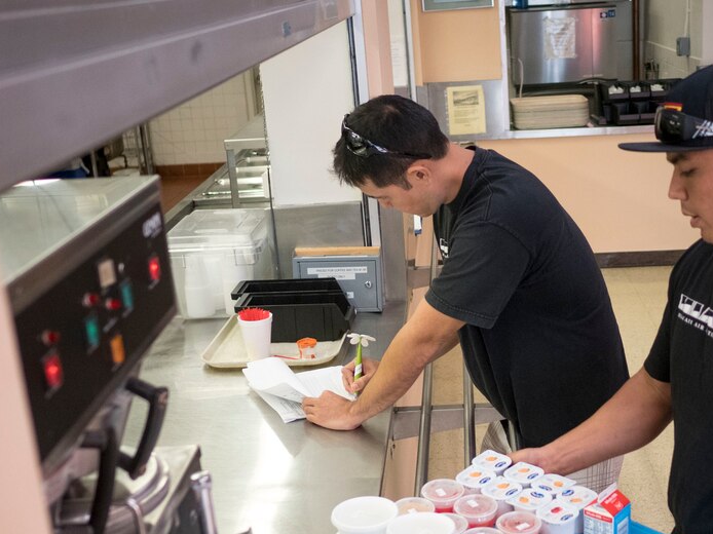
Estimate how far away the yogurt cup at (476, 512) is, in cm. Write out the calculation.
Opposite edges: (453, 509), (498, 509)
True size ≈ 7.6 cm
Apparent size = 498 - 453 = 45 px
Focal length ≈ 990 px
Depth = focal length * true size / apparent size = 990 * 7.6 / 45 = 167.2 cm
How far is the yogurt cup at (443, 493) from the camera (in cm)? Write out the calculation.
Opposite edges: (420, 492), (465, 492)
True size ≈ 7.9 cm
Apparent size = 465 - 420 = 45 px
Depth = focal length * true size / apparent size = 990 * 7.9 / 45 = 173.8 cm
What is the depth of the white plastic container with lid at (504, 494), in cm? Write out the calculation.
Opposite edges: (480, 489), (513, 504)
True size ≈ 6.2 cm
Apparent size = sqrt((513 - 480)^2 + (504 - 489)^2) = 36 px
Depth = focal length * true size / apparent size = 990 * 6.2 / 36 = 170.5 cm
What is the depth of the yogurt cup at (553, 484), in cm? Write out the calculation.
Opposite edges: (531, 485), (575, 483)
True size ≈ 8.0 cm
Apparent size = sqrt((575 - 531)^2 + (485 - 483)^2) = 44 px
Depth = focal length * true size / apparent size = 990 * 8.0 / 44 = 180.0 cm
